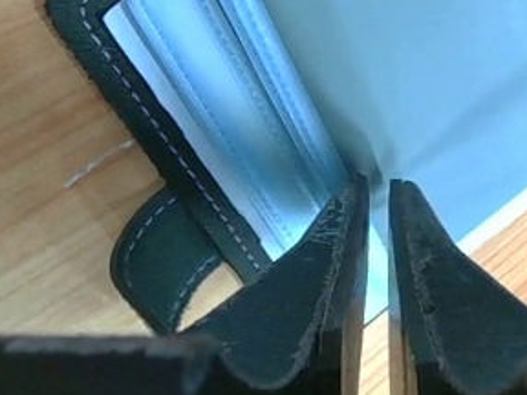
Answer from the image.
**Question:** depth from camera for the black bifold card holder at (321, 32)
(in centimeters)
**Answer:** I'd say 13.4 centimeters.

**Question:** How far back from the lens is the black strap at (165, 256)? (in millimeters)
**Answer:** Close to 141 millimeters.

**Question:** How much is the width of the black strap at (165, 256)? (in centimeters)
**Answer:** Around 1.8 centimeters across.

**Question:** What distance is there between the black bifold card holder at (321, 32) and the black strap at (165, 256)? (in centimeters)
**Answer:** About 4.9 centimeters.

